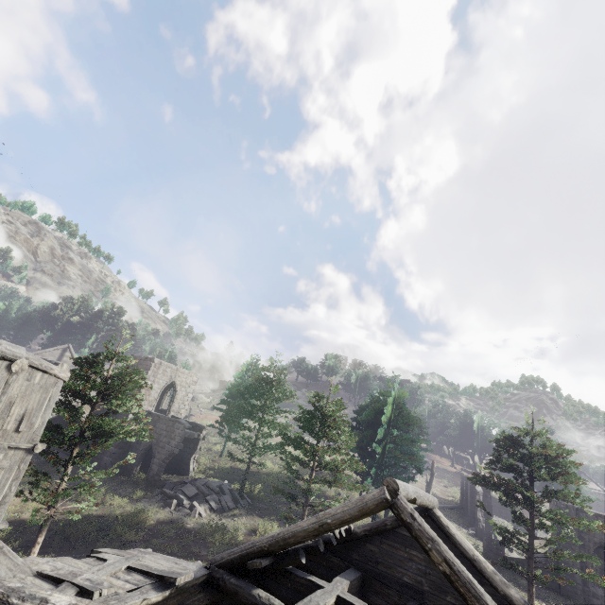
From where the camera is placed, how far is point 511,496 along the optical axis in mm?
18422

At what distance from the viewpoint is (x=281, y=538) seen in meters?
7.55

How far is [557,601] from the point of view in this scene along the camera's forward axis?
20.5 meters

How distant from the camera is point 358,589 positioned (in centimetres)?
975

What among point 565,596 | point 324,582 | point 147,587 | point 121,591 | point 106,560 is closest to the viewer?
point 121,591

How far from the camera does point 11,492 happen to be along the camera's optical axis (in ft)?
35.2

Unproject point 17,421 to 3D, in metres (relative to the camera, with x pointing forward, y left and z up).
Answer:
(10.91, 10.28, -4.28)

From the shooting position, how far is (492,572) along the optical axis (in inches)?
352

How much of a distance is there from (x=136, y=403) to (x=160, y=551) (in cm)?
737

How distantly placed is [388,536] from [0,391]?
13187 mm

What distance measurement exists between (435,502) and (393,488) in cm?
441

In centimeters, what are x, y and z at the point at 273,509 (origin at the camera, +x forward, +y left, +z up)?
(2288, 218, -1562)

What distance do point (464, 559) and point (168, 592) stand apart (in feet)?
28.3

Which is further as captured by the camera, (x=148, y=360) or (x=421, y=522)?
(x=148, y=360)

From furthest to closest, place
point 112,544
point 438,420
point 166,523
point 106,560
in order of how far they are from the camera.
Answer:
point 438,420
point 166,523
point 112,544
point 106,560

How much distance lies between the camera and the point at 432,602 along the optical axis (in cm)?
922

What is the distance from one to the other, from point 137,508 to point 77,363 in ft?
32.5

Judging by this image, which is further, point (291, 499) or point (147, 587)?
point (291, 499)

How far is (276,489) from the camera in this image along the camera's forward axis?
18.0m

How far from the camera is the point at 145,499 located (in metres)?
21.0

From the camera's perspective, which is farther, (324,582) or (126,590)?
(324,582)

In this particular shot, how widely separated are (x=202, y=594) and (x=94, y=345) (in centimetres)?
6062

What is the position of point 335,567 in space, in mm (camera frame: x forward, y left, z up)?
(10602, -1143, -9293)
